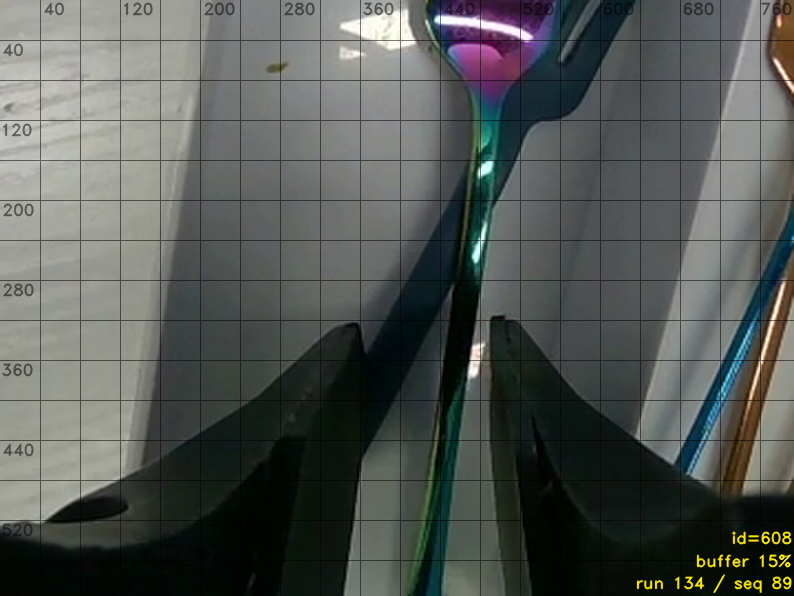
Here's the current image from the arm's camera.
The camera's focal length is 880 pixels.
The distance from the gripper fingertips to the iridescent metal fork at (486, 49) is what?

50 mm

